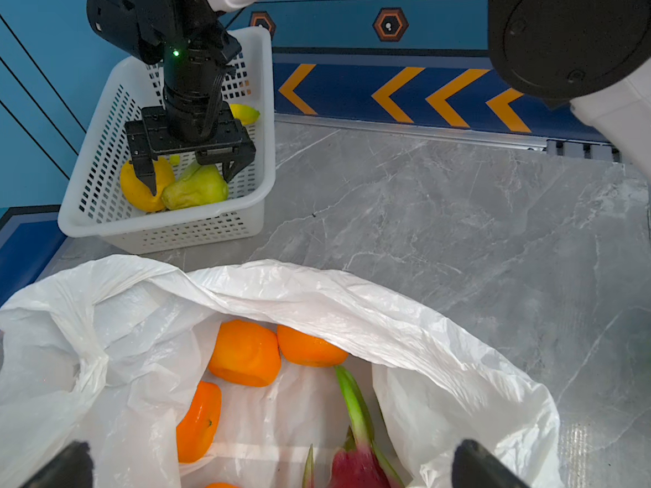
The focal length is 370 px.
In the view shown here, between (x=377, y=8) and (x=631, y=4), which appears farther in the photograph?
(x=377, y=8)

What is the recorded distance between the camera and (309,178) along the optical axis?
0.54 meters

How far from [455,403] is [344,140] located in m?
0.40

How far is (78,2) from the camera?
513 mm

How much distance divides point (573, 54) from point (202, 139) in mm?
317

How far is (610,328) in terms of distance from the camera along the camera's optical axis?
1.298 feet

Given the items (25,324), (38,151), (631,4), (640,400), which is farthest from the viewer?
(38,151)

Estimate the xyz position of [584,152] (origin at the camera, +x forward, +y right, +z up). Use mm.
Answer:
(544, 333, 111)

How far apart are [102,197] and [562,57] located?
1.626 ft

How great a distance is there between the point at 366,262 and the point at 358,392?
0.16 m

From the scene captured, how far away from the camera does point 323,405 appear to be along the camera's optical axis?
1.208 feet

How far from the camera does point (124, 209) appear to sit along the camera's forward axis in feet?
1.66

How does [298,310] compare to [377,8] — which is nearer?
[298,310]

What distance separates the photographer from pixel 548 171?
504mm

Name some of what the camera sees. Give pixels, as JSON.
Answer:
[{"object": "white basket", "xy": [168, 229]}]

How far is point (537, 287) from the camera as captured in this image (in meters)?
0.42

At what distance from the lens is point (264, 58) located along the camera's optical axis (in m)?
0.53

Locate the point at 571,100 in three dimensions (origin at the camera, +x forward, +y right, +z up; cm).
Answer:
(20.3, 11.8, 6.6)
